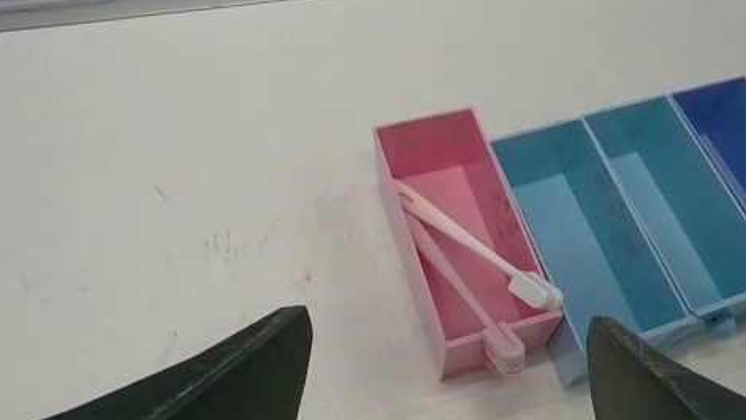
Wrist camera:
1. How much more forward travel do the fingers need to be level with the toothbrush located at (528, 286)?
a. 0.14 metres
b. 0.06 metres
c. 0.03 metres
d. 0.01 metres
a. 0.14 metres
2. In this picture, how far from the camera is the pink bin located at (441, 156)?
a. 0.48 metres
b. 0.08 metres
c. 0.26 metres
d. 0.15 metres
a. 0.48 metres
3. lateral delta fingertips to the toothbrush located at (528, 286)
a. 0.04 metres right
b. 0.04 metres left
a. 0.04 metres right
